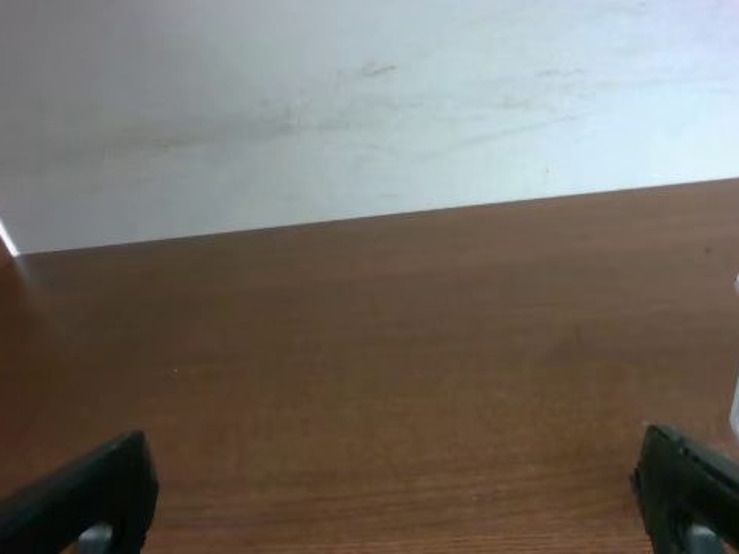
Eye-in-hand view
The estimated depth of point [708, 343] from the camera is 34.1 centimeters.
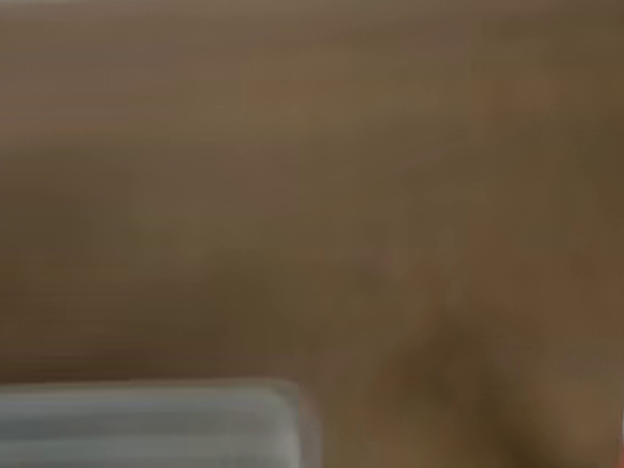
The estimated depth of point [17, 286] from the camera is 47.8 centimeters.
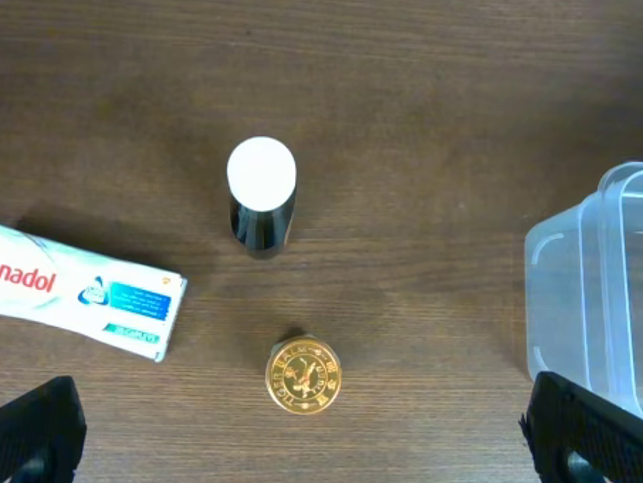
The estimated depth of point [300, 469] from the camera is 28.3 centimeters.
